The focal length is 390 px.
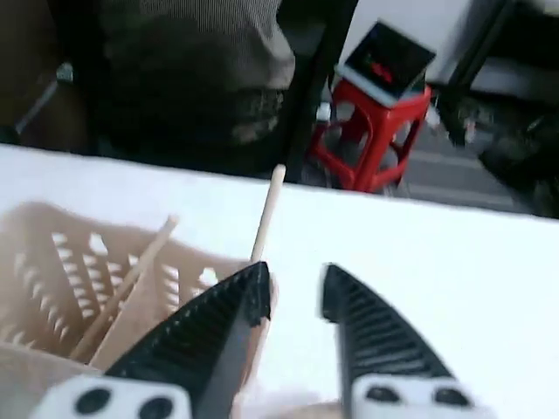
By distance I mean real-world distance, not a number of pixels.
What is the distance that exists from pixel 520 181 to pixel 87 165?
1.716m

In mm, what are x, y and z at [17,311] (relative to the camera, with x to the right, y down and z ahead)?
(-158, 59, 230)

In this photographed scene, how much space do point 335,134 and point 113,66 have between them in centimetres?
100.0

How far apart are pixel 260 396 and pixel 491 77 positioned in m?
2.004

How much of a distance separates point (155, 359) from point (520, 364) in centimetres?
40.1

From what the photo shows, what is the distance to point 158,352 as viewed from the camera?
9.0 centimetres

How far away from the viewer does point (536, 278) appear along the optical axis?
17.89 inches

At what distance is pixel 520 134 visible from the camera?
1784 millimetres

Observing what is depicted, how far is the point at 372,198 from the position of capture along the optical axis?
1.619 feet

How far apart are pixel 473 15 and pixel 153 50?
159.0 centimetres

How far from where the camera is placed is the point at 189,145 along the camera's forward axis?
2.437ft

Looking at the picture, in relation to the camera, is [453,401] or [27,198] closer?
[453,401]

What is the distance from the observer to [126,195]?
1.390 feet

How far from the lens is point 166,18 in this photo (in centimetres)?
60.7

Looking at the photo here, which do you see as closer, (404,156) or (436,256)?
(436,256)

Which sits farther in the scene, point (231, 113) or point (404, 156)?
point (404, 156)

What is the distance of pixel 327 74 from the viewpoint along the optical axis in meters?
0.674

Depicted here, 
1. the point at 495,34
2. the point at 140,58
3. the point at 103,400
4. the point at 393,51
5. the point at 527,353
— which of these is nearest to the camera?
the point at 103,400

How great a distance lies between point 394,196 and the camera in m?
1.466

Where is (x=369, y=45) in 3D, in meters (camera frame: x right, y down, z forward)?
(0.255, -0.513, 1.235)

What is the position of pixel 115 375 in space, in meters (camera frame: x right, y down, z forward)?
(-0.035, 0.034, 0.081)

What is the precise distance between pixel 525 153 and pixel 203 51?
1.557m

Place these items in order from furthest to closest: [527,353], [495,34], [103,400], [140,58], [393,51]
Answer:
[495,34]
[393,51]
[140,58]
[527,353]
[103,400]
